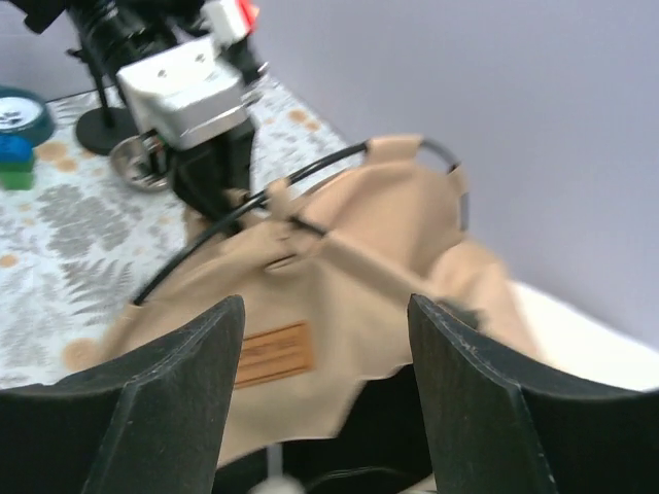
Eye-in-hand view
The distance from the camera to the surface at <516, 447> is 6 centimetres.
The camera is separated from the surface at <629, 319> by 59 centimetres.
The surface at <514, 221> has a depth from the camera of 65 centimetres.
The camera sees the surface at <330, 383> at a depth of 23 centimetres.
